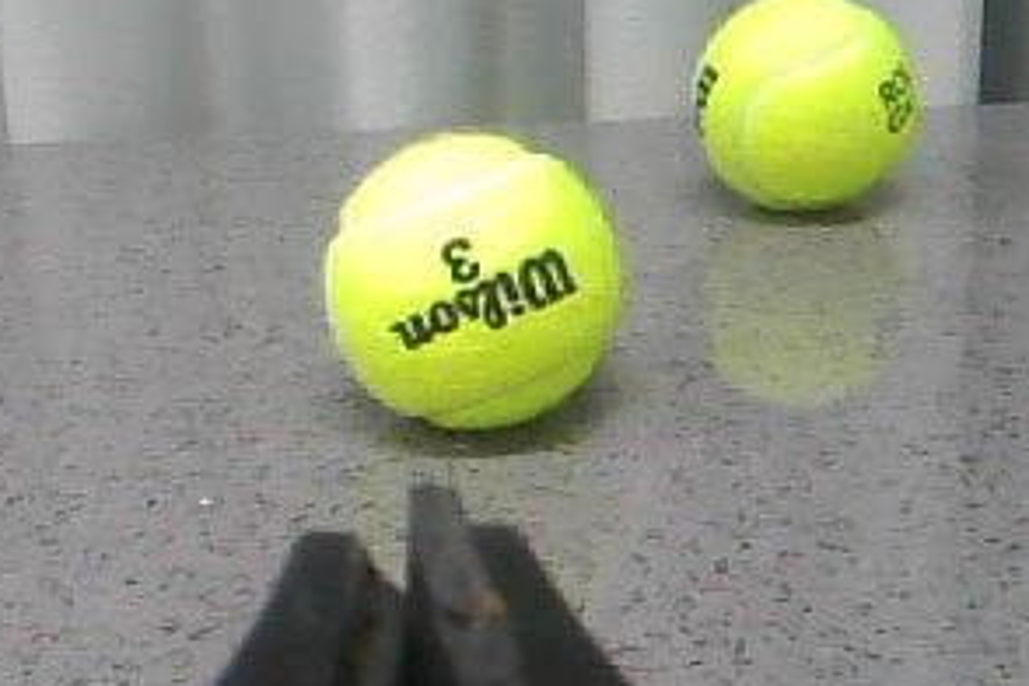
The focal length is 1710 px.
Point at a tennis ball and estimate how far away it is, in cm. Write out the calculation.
Pixel: (470, 257)
Endpoints: (327, 281), (621, 281)
Span in the image = 621 - 327 = 294 px
True span ≈ 6.6 cm
Distance from the camera = focal length × true span / span in the image = 1710 × 6.6 / 294 = 38.4 cm
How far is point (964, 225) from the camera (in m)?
0.520
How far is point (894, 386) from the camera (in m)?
0.408
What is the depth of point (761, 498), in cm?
35.8
